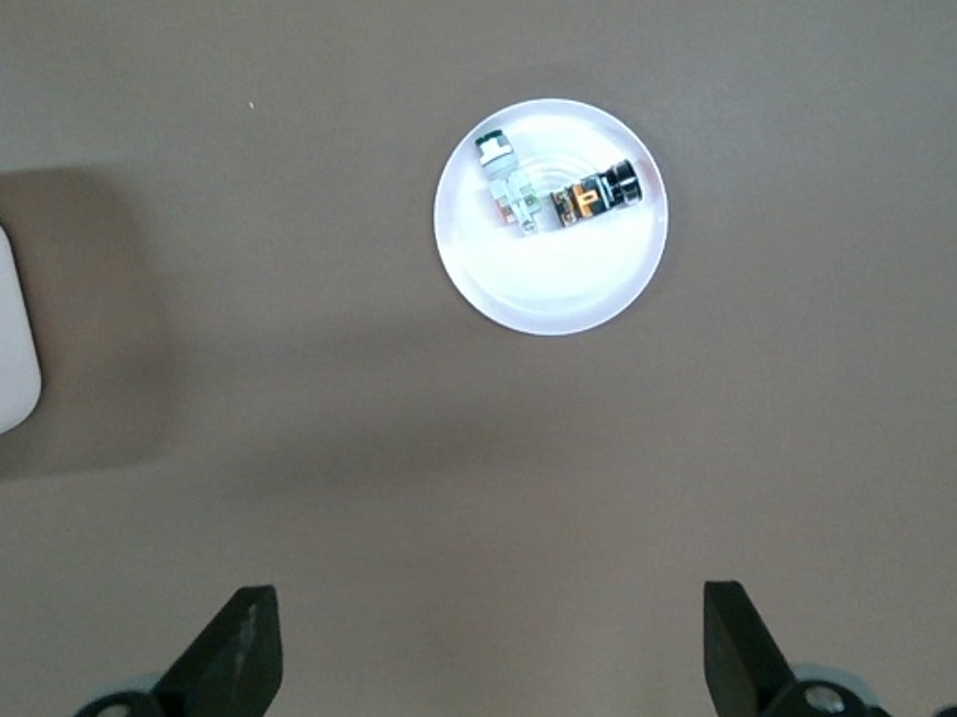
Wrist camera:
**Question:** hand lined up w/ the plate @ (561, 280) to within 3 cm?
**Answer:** no

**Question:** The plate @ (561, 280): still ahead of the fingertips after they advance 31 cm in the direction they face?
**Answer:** yes

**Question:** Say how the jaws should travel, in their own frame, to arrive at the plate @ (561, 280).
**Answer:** right by 3.3 cm, then up by 5.4 cm, then forward by 43.6 cm

